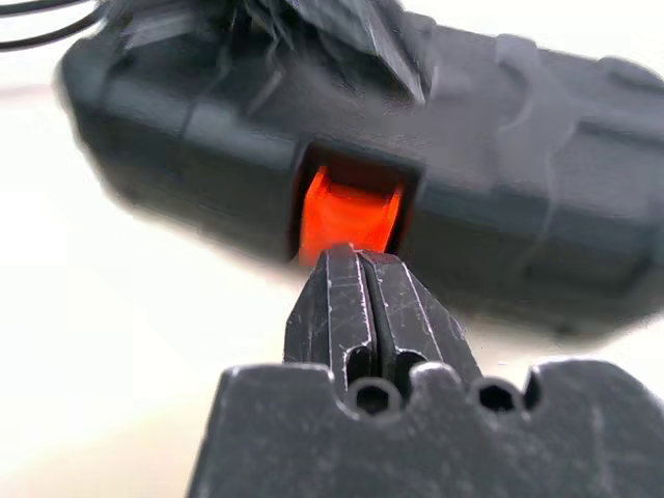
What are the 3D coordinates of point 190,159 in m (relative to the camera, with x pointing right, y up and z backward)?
(-0.042, 0.027, -0.126)

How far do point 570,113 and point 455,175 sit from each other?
58 mm

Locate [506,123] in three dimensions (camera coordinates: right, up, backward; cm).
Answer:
(5.6, 3.8, -12.5)

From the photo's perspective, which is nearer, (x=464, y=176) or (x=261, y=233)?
(x=464, y=176)

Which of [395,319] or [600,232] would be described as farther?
[600,232]

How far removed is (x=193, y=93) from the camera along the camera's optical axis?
127mm

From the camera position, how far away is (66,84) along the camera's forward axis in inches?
5.24

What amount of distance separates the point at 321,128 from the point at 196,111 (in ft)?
0.128

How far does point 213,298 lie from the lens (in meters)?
0.149

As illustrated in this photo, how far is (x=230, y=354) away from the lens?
0.449 feet

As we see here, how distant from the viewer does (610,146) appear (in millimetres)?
131

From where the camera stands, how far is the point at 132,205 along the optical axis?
16.5 centimetres

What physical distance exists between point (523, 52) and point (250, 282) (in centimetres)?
14.0

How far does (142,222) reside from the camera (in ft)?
0.545

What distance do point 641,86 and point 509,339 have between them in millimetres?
110

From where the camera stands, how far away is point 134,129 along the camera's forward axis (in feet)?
0.424
